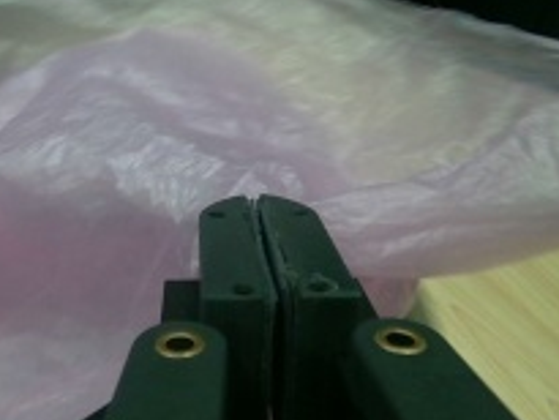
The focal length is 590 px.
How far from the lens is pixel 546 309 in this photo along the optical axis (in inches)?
16.25

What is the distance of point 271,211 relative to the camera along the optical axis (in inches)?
4.38

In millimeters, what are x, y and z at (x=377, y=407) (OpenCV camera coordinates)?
(10, 21, 65)

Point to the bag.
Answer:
(173, 121)

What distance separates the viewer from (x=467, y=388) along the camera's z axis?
6.5cm

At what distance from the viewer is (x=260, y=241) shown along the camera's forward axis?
9.7 centimetres

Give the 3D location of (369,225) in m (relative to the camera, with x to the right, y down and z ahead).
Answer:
(0.021, 0.004, 0.148)

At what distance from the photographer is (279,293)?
8.3 cm

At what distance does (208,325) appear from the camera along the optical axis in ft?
0.255

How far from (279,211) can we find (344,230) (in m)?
0.037

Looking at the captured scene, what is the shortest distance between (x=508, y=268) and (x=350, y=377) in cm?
39.1

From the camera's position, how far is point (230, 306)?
0.255 ft

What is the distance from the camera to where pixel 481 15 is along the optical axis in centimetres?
168.2
